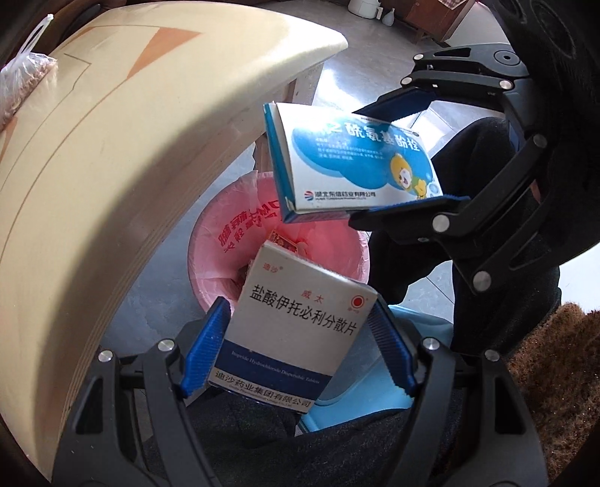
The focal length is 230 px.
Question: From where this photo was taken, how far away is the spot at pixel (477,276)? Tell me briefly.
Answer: 6.4 centimeters from the camera.

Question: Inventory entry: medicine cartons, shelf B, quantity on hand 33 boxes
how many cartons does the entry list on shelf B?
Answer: 33 boxes

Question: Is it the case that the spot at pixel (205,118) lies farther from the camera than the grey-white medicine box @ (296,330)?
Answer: Yep

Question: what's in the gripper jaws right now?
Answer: a medicine box

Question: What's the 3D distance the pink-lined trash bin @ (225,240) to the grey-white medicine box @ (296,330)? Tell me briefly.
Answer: Best guess: 32.7 centimeters.

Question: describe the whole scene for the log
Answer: Two black grippers each hold a medicine box with Chinese text, one white with a dark blue band and the other blue and white with a cartoon character. Below them are a pink-lined bin and a light blue container on a grey floor. A cream table with a curved edge is on the left, and brown fluffy material is at the lower right.

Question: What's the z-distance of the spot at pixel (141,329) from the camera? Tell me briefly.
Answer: Its depth is about 47.6 centimeters.

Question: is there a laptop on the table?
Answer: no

